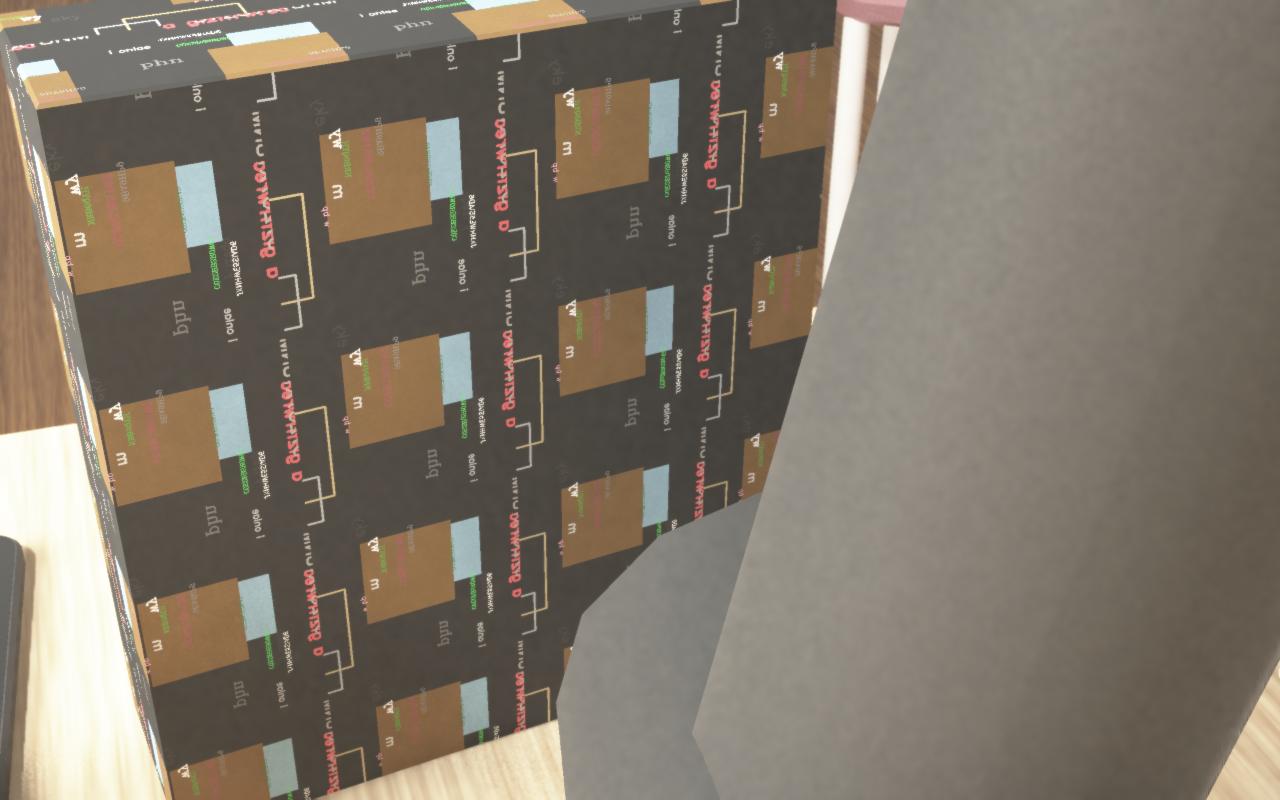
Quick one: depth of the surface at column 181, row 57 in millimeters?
about 337 millimetres
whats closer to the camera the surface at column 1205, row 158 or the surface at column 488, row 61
the surface at column 1205, row 158
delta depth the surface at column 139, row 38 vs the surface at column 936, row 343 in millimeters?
about 143 millimetres
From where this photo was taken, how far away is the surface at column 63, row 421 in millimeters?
about 1865 millimetres
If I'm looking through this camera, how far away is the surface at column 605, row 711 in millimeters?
about 295 millimetres
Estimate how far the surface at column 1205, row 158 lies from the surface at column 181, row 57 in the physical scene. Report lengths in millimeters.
about 226 millimetres
